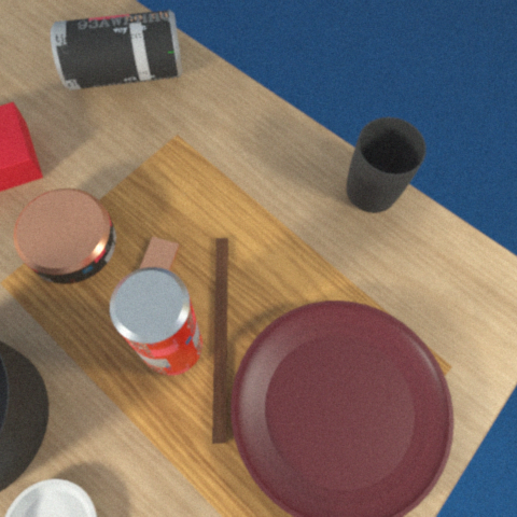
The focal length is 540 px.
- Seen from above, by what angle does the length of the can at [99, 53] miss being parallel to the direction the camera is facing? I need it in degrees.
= 76
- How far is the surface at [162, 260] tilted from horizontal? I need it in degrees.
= 0
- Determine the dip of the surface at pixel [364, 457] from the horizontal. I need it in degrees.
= 0
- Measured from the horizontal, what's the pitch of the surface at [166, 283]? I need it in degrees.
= 0
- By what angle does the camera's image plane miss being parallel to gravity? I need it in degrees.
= 68
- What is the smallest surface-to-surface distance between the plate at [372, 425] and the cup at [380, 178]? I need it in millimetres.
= 99
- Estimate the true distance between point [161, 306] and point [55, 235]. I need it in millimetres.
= 177
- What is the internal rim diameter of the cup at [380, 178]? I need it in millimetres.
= 57
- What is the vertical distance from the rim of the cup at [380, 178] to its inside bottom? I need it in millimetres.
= 71
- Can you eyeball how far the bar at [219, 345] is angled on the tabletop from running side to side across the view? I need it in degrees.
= 89
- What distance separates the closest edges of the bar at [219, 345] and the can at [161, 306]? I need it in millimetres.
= 10
